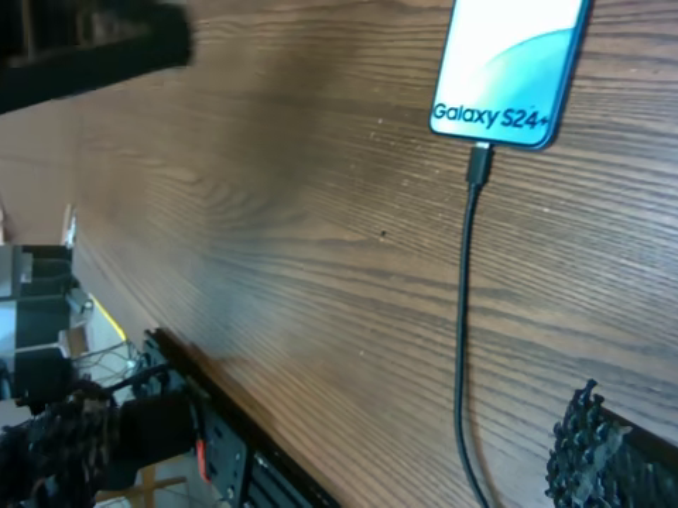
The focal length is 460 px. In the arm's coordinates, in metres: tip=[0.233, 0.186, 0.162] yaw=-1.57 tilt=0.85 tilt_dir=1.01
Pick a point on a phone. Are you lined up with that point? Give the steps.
Phone: at (509, 64)
Where the gripper would land, going straight down: (591, 320)
Gap right in the image ≈ -0.039 m
Gap up in the image ≈ 0.130 m
Image right, in the arm's axes = (cos(yaw), sin(yaw)) = (cos(-1.57), sin(-1.57)) = (0.001, -1.000)
Image up, in the arm's axes = (-sin(yaw), cos(yaw)) = (1.000, 0.001)
Move = gap right × image right + gap up × image up = -0.039 × (0.001, -1.000) + 0.130 × (1.000, 0.001) = (0.130, 0.039) m
Goal = tip + move = (0.233, 0.186) + (0.130, 0.039) = (0.363, 0.225) m
Distance to move = √(0.130² + 0.039²) = 0.136 m
Lined up (within 0.02 m)? 0.136 ≥ 0.02, so no
